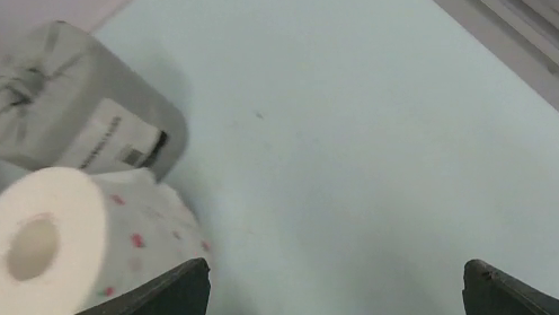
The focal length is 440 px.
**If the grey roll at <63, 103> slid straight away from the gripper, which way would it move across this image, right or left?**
Left

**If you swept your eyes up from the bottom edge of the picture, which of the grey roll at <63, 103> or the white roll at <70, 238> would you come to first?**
The white roll

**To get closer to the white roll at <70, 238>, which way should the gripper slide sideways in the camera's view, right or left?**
Left

